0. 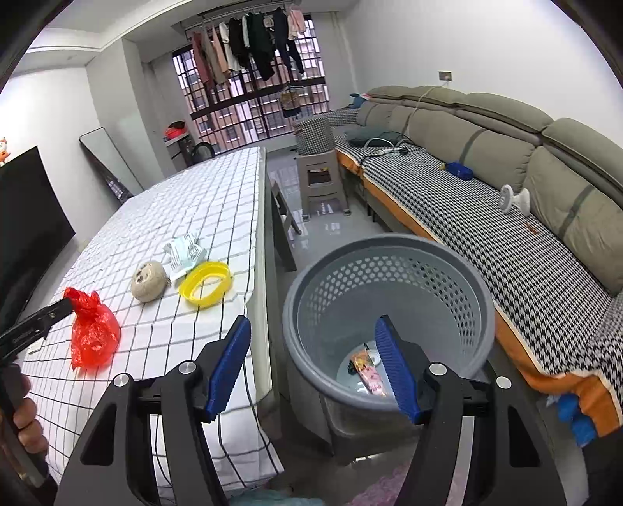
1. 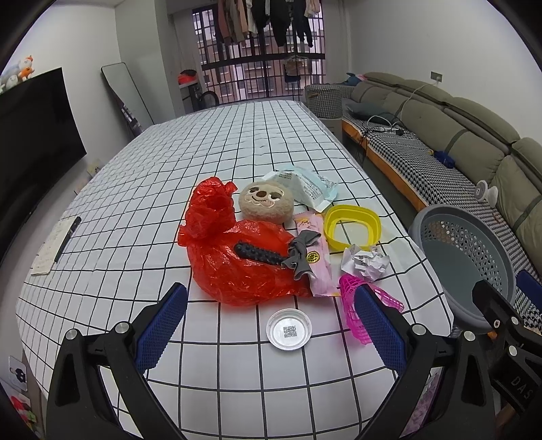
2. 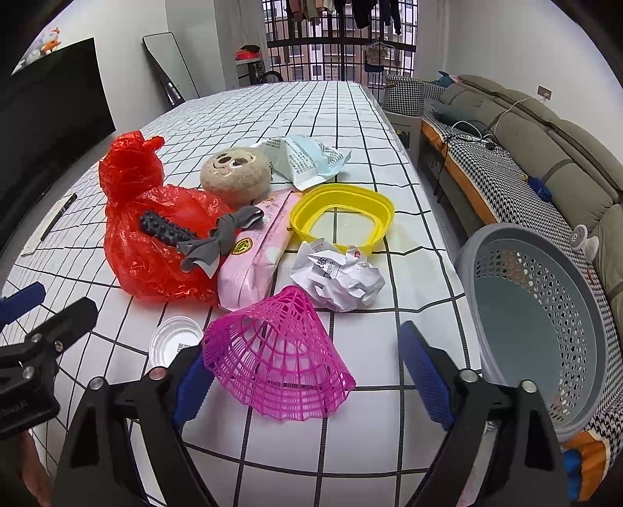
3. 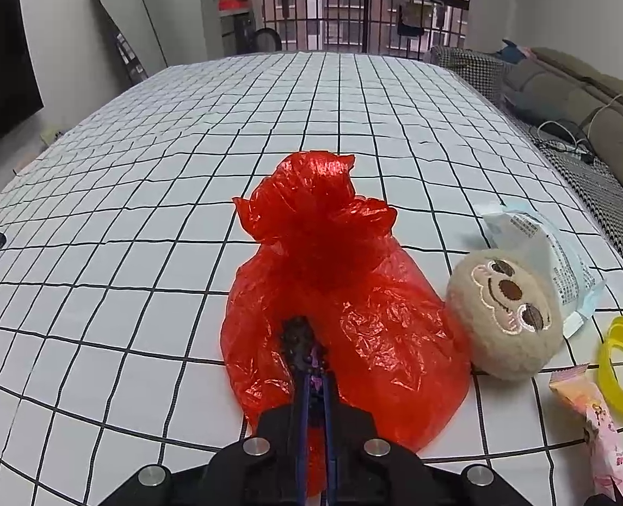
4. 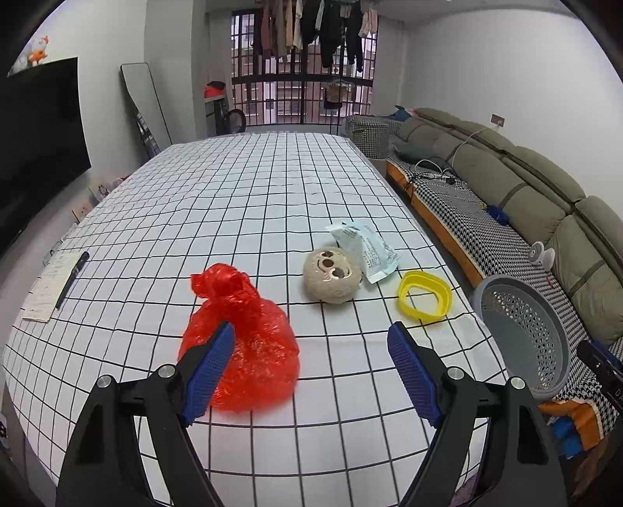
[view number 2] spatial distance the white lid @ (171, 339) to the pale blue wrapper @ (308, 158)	0.2 meters
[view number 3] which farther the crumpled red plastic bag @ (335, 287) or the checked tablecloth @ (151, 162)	the checked tablecloth
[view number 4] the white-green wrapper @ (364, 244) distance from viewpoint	0.3 meters
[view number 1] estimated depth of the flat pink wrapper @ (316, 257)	0.2 meters
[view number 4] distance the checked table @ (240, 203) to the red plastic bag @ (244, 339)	0.3 meters
